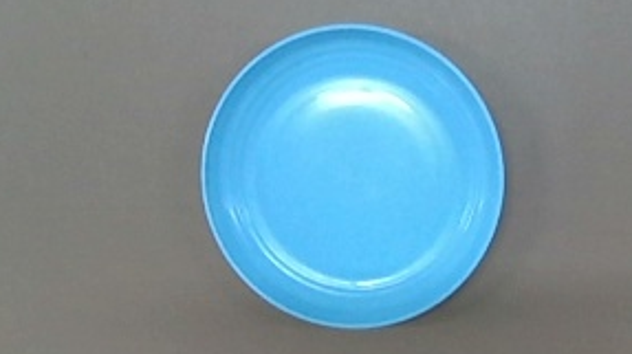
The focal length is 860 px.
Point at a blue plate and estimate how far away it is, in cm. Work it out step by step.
Pixel: (353, 157)
Endpoints: (353, 25), (353, 326)
Apparent size = 326 − 25 = 301 px
True size ≈ 19.6 cm
Depth = focal length × true size / apparent size = 860 × 19.6 / 301 = 56.0 cm
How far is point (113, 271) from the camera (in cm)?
60.6
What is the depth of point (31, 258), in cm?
60.9
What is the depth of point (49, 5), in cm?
57.0
